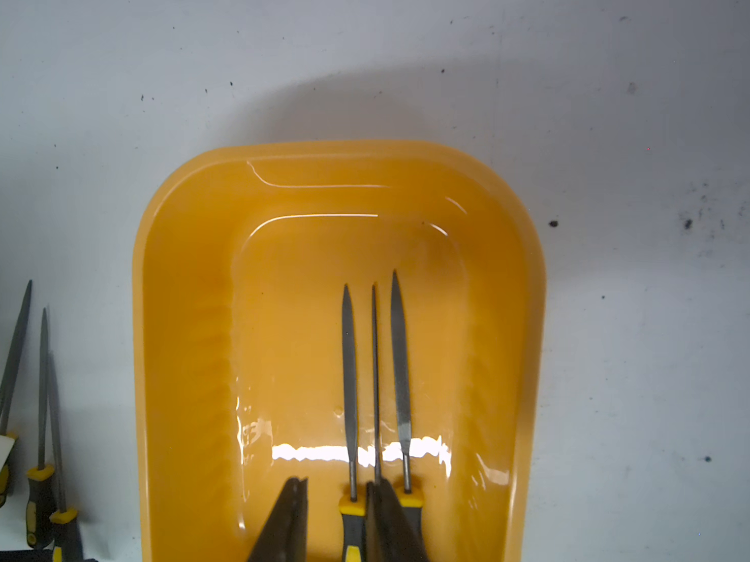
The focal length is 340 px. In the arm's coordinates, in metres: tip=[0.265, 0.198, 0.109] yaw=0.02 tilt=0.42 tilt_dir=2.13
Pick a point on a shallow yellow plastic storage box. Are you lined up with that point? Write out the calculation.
Shallow yellow plastic storage box: pixel (268, 225)
Going straight down, the gripper lands at: (371, 377)
Error right in the picture ≈ -0.062 m
Error up in the picture ≈ 0.081 m
Picture right, in the arm's axes = (cos(yaw), sin(yaw)) = (cos(0.02), sin(0.02)) = (1.000, 0.020)
Picture up, in the arm's axes = (-sin(yaw), cos(yaw)) = (-0.020, 1.000)
Move = error right * picture right + error up * picture up = -0.062 * (1.000, 0.020) + 0.081 * (-0.020, 1.000) = (-0.064, 0.080) m
Goal = tip + move = (0.265, 0.198) + (-0.064, 0.080) = (0.201, 0.278) m
Length of the move = sqrt((-0.064)^2 + 0.080^2) = 0.102 m
Lined up (within 0.02 m)? 0.102 >= 0.02, so no
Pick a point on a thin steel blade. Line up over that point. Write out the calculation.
Thin steel blade: pixel (400, 343)
Going straight down, the gripper lands at: (371, 377)
Error right in the picture ≈ 0.015 m
Error up in the picture ≈ 0.020 m
Picture right, in the arm's axes = (cos(yaw), sin(yaw)) = (cos(0.02), sin(0.02)) = (1.000, 0.020)
Picture up, in the arm's axes = (-sin(yaw), cos(yaw)) = (-0.020, 1.000)
Move = error right * picture right + error up * picture up = 0.015 * (1.000, 0.020) + 0.020 * (-0.020, 1.000) = (0.015, 0.020) m
Goal = tip + move = (0.265, 0.198) + (0.015, 0.020) = (0.280, 0.218) m
Length of the move = sqrt(0.015^2 + 0.020^2) = 0.025 m
Lined up before the move (within 0.02 m)? 0.025 >= 0.02, so no
